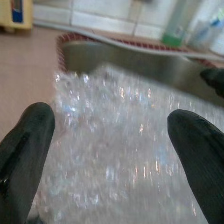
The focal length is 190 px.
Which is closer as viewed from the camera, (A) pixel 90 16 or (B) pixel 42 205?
(B) pixel 42 205

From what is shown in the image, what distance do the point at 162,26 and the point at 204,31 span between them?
0.396 ft

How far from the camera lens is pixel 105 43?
0.468 m

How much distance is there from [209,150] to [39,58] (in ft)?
0.954

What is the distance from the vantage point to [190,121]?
9.2 cm

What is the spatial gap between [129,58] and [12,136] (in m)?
0.471

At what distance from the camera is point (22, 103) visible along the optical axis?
0.202m

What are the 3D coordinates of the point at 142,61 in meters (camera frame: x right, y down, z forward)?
(0.084, -0.138, 0.526)

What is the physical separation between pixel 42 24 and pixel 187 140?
0.431m

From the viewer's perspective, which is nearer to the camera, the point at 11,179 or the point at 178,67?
the point at 11,179

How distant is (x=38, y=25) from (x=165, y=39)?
36.0 cm

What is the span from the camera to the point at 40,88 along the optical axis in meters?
0.233

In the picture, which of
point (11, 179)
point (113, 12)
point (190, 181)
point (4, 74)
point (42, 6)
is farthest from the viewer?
point (113, 12)

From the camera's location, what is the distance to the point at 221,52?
0.618 metres

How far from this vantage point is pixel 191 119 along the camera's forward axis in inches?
3.64

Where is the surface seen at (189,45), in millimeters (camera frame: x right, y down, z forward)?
(244, -211, 607)

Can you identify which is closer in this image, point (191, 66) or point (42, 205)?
point (42, 205)

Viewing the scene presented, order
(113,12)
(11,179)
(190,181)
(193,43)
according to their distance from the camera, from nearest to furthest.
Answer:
1. (11,179)
2. (190,181)
3. (113,12)
4. (193,43)

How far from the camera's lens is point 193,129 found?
87mm

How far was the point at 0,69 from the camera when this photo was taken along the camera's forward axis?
9.60 inches

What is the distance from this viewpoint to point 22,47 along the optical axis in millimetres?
310

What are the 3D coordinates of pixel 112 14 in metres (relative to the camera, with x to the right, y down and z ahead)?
(0.000, -0.267, 0.513)

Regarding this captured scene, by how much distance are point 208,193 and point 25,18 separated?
36.6 centimetres
